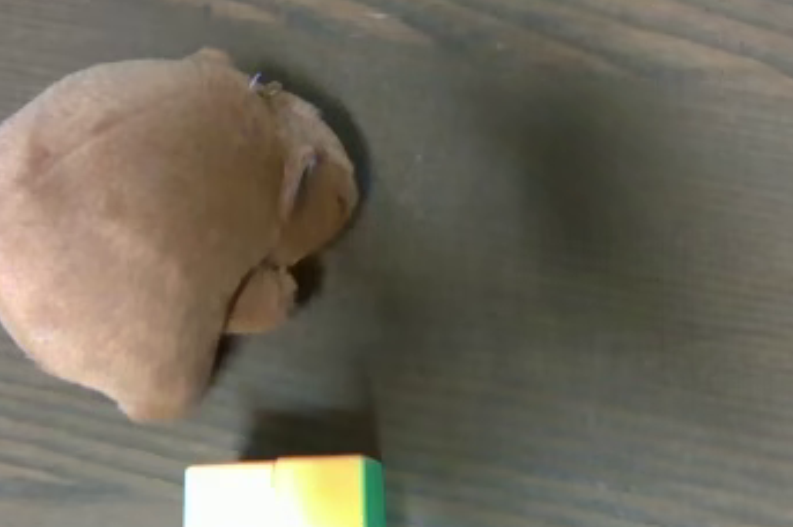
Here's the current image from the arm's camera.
Q: Sliding the brown plush toy straight sideways in the image until it meets the small coloured puzzle cube seen at 283,518, which direction would it travel: left or right?
A: Right
Q: If crop_x is updated from the brown plush toy's center x to the small coloured puzzle cube seen at 283,518's center x, does the crop move toward the left or right?
A: Right
Q: Which of the brown plush toy or the small coloured puzzle cube seen at 283,518 would a wiper moving downward from the image's top border reach sooner?
A: The brown plush toy
Q: If objects in the photo were listed from top to bottom, which of the brown plush toy or the small coloured puzzle cube seen at 283,518 would come earlier?
A: The brown plush toy
